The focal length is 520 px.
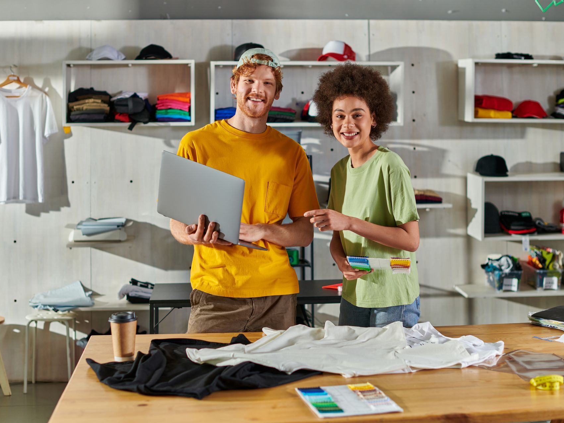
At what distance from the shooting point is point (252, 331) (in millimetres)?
1779

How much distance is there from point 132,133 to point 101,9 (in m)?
0.90

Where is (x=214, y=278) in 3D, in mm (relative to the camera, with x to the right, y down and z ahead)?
(-230, 230, 1772)

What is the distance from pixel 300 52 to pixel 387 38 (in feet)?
2.14

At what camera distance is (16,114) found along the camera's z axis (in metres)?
3.58

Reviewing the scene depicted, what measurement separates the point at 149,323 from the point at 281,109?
5.69ft

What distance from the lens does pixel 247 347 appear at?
4.59 ft

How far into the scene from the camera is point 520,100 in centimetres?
396

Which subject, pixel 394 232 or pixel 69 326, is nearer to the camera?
pixel 394 232

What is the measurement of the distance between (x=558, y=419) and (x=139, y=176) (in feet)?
9.74

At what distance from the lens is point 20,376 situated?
3.74 m

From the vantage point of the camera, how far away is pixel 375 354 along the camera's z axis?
4.54 feet

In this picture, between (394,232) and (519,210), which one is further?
(519,210)

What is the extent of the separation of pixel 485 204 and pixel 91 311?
2995 mm

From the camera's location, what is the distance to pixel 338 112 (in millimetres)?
1937

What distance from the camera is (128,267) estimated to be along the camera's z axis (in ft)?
12.4

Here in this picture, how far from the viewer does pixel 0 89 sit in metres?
3.60

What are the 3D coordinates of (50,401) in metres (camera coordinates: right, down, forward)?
(-1.50, 1.23, 3.35)

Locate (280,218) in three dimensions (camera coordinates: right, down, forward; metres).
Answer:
(-0.01, 0.03, 1.89)

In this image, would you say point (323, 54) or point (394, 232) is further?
point (323, 54)

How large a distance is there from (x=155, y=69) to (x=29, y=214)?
54.6 inches
